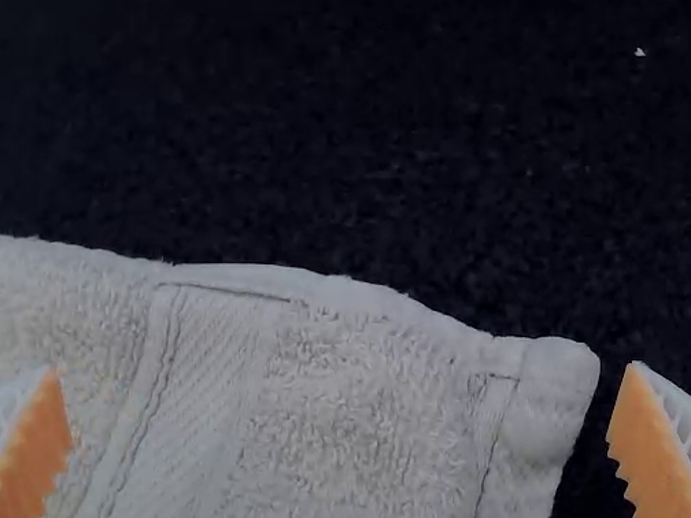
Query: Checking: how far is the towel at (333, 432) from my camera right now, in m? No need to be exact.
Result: 0.13 meters
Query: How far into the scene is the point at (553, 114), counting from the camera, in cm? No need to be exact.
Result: 16 centimeters
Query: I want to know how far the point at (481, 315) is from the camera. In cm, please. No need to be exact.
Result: 14 centimeters
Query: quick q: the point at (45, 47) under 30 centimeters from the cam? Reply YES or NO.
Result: YES
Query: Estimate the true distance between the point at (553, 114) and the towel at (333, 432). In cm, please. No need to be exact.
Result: 8 centimeters
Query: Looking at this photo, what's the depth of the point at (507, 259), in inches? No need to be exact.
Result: 6 inches
